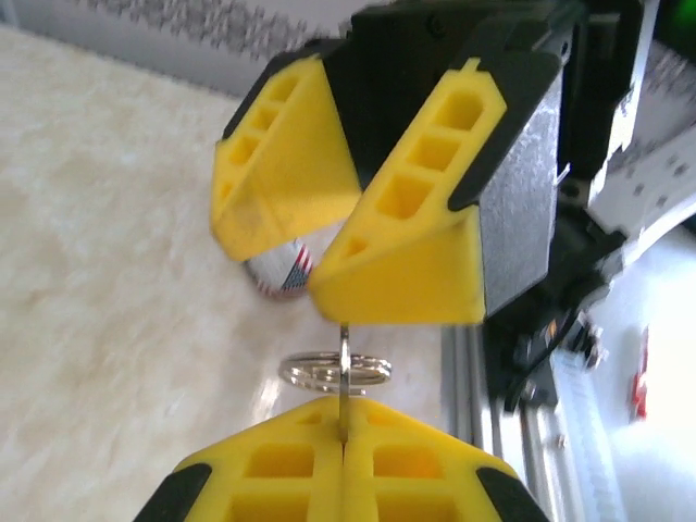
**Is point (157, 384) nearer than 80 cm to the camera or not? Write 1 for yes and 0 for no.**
1

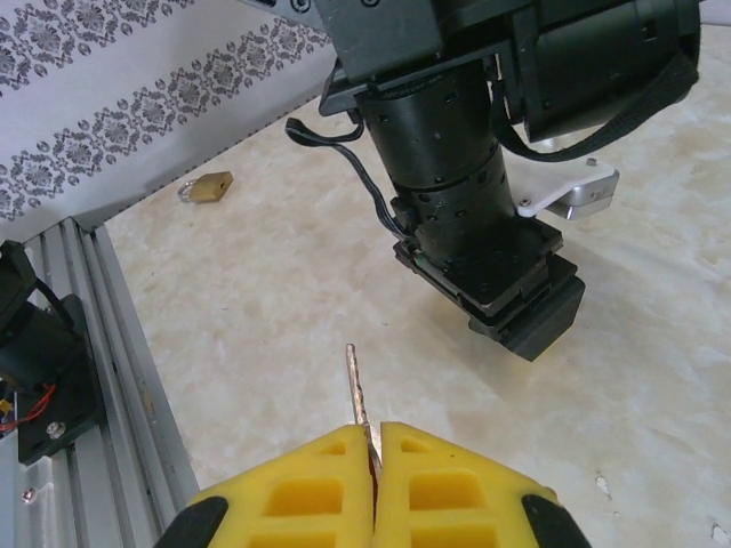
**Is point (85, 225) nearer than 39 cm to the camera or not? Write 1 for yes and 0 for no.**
0

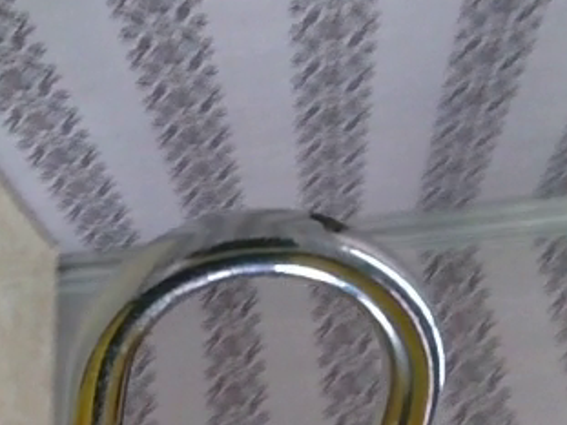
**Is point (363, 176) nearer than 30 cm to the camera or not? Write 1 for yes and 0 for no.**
0

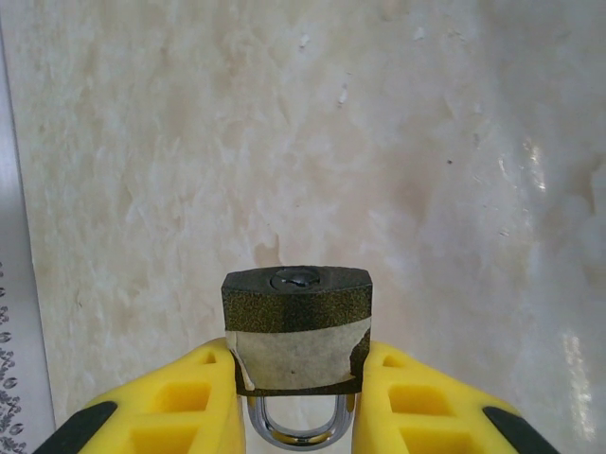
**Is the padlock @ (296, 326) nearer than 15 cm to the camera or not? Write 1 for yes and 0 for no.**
1

